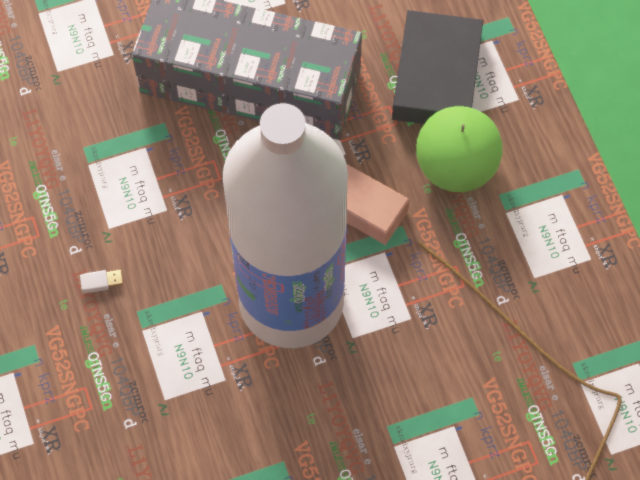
Along the camera's viewing axis, the USB stick is 1.4 m out.
In camera coordinates, the bottle has a depth of 1.1 m.
